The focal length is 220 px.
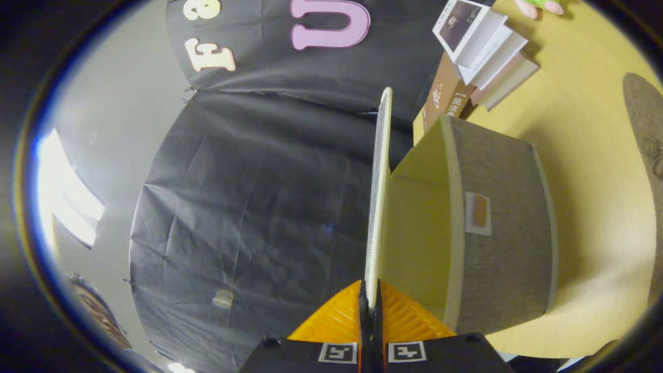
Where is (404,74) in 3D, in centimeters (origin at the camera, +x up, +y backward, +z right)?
(53.5, -76.5, 27.4)

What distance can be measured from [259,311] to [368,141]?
92.0cm

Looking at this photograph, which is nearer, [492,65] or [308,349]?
[308,349]

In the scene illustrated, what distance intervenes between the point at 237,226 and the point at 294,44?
34.74 inches

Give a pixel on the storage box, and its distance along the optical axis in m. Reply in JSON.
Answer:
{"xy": [501, 228], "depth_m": 0.153}

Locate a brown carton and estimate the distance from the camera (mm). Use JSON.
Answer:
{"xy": [444, 97], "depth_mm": 416}

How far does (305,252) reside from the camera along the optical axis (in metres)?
0.764

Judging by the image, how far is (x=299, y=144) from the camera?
94.0 cm

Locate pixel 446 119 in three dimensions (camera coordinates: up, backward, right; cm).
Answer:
(8.5, -20.6, 12.0)

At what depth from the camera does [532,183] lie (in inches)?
7.14

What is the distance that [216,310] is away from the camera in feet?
2.205

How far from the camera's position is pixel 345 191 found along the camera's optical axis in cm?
85.0

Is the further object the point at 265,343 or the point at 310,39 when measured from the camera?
the point at 310,39

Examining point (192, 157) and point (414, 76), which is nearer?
point (414, 76)

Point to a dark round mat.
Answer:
(653, 127)

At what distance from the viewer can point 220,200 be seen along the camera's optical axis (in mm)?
846

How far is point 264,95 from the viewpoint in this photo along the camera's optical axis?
1051 millimetres

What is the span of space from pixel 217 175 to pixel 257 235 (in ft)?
1.198

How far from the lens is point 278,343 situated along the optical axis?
0.214ft

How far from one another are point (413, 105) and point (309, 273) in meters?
0.920
